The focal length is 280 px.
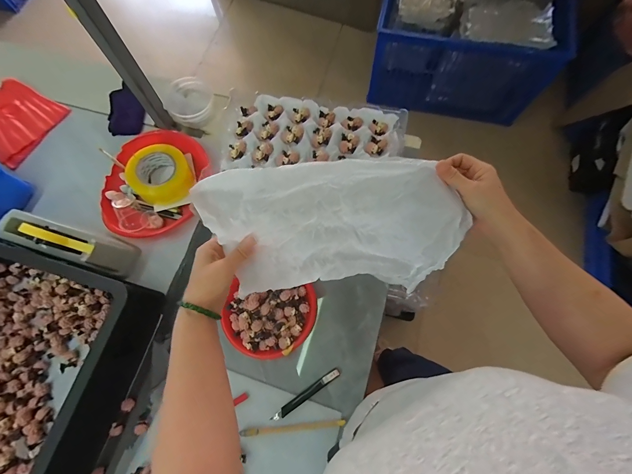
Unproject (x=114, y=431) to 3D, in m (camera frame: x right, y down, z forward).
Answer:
(-0.357, 0.345, 0.491)

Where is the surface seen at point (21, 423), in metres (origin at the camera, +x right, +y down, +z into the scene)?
(-0.516, 0.326, 0.485)

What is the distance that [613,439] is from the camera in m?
0.166

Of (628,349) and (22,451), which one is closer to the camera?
(628,349)

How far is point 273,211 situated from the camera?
34.4cm

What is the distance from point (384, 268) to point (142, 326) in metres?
0.561

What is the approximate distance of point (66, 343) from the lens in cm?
54.1

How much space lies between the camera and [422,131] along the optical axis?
5.855ft

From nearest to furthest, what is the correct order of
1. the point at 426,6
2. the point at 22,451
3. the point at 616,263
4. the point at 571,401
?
the point at 571,401
the point at 22,451
the point at 616,263
the point at 426,6

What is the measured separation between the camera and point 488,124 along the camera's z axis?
1.618m

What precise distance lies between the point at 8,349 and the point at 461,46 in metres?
1.799

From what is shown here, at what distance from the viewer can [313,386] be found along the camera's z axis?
0.502 meters

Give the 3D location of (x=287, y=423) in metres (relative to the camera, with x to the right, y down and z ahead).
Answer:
(-0.050, 0.329, 0.488)

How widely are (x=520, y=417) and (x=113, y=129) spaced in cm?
89.9

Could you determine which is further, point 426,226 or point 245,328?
point 245,328

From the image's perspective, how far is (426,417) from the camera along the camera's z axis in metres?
0.236

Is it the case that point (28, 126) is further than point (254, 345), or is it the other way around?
point (28, 126)

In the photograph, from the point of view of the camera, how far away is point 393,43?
134.0cm

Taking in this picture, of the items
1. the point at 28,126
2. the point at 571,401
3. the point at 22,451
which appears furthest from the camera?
the point at 28,126

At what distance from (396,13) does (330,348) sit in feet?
5.562

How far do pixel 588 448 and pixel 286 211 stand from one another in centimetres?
31.5

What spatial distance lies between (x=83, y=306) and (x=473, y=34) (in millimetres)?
1707

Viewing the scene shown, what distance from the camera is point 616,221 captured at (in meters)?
1.152
